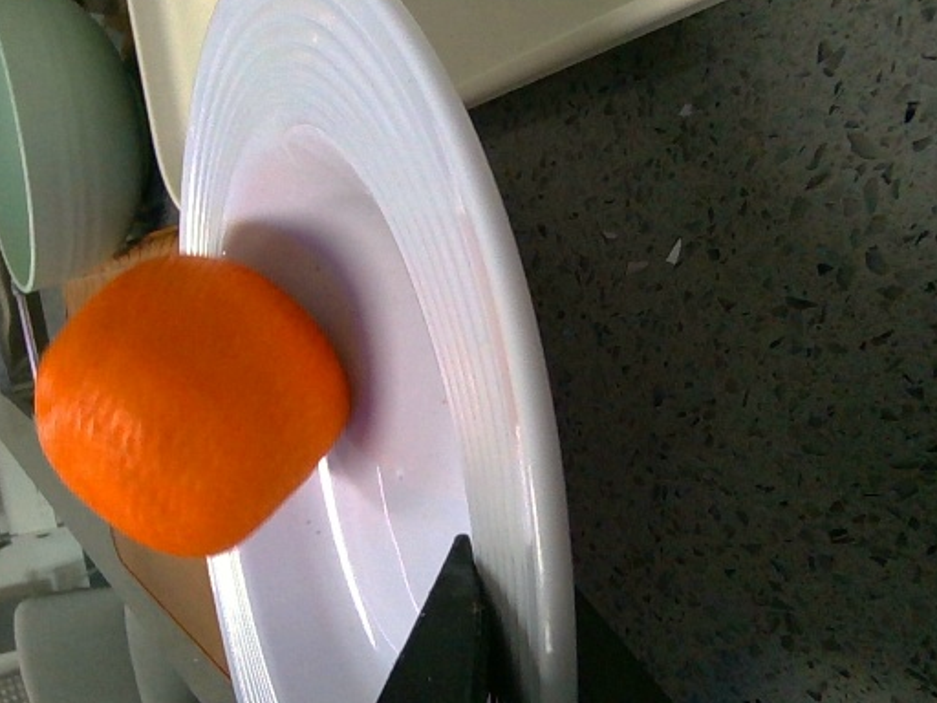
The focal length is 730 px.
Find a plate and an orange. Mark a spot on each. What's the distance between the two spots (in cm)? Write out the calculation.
Plate: pixel (430, 299), depth ≈ 10.0 cm
Orange: pixel (191, 390), depth ≈ 14.9 cm
Difference across the image ≈ 5.0 cm
Depth difference = 14.9 - 10.0 = 4.9 cm
Total distance = sqrt(difference across the image^2 + depth difference^2) = sqrt(5.0^2 + 4.9^2) = 7.0 cm
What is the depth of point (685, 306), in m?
0.119
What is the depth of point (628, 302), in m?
0.128
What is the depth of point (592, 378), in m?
0.137
